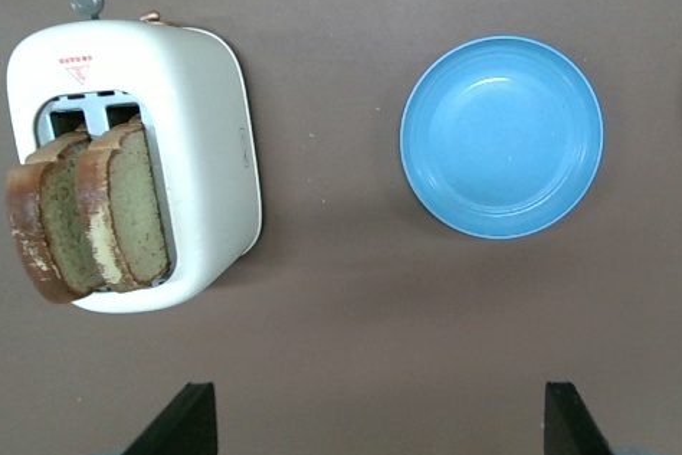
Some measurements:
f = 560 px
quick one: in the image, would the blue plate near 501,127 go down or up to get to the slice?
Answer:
down
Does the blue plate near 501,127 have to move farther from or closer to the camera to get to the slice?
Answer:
closer
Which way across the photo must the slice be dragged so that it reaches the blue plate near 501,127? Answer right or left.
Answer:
right
